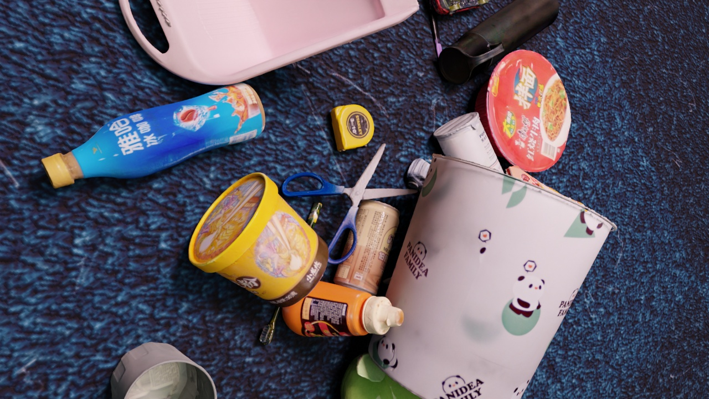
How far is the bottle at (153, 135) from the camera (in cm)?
52.7
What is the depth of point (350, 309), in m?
0.55
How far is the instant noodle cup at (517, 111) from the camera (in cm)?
81.9
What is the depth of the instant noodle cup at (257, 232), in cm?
55.9
